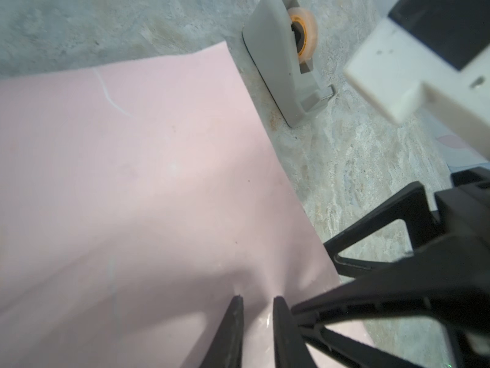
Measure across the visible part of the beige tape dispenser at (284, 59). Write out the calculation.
Real span ≈ 6.4 cm
Edge pixels: (260, 73), (317, 42)
Span in the image = sqrt((317 - 260)^2 + (73 - 42)^2) = 65 px
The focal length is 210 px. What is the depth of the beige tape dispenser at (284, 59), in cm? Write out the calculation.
Depth = focal length * real span / span in the image = 210 * 6.4 / 65 = 20.7 cm
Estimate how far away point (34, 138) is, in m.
0.073
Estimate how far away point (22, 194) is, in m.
0.068
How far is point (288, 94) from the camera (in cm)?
21.8
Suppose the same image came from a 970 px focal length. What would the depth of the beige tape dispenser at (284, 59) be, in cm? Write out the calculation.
Depth = focal length * real span / span in the image = 970 * 6.4 / 65 = 95.5 cm
